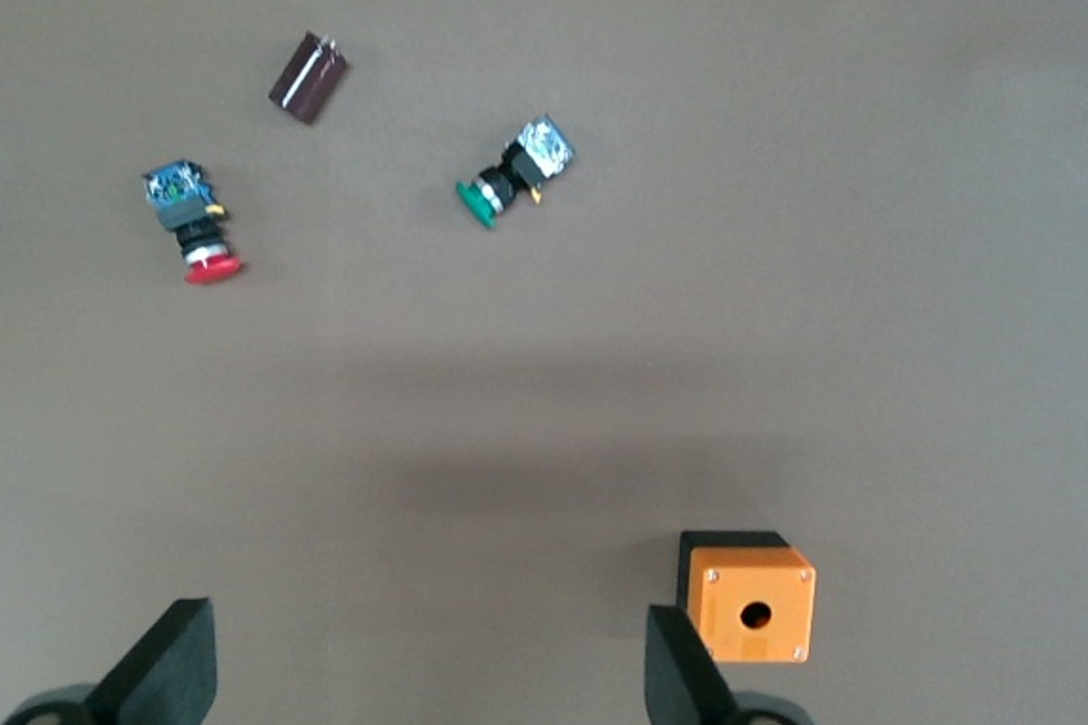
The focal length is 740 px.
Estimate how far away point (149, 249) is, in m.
0.525
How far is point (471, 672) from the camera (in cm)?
57.6
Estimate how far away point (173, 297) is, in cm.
53.0
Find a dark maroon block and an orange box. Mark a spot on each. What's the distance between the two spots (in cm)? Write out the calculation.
Dark maroon block: pixel (314, 73), depth ≈ 48.2 cm
Orange box: pixel (749, 585), depth ≈ 49.8 cm
Difference in the image plane ≈ 45.0 cm
Depth difference = 49.8 − 48.2 = 1.6 cm
Straight-line distance = √(difference in the image plane² + depth difference²) = √(45.0² + 1.6²) = 45.0 cm
